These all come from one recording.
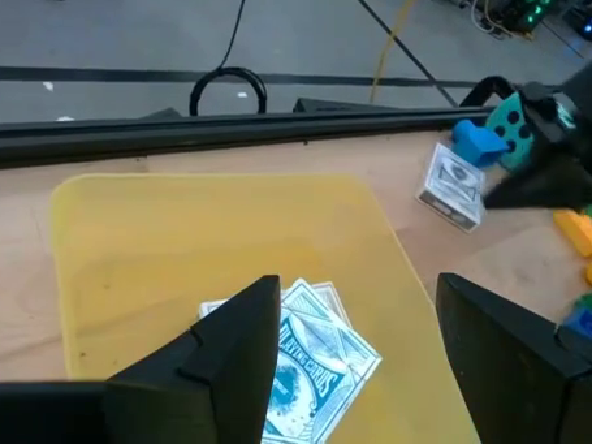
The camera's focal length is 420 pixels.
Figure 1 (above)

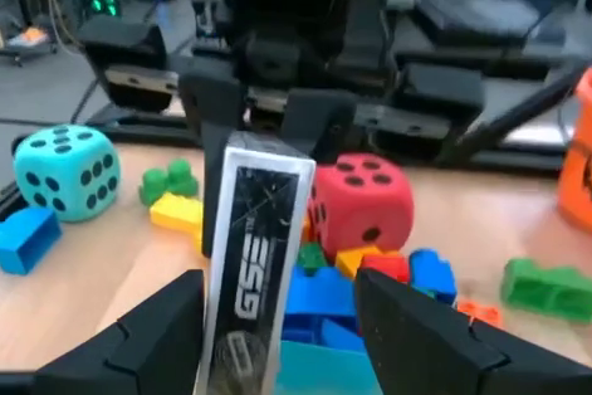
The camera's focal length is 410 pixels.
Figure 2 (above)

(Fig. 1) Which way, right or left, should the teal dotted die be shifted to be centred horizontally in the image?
left
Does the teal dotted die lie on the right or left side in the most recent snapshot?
left
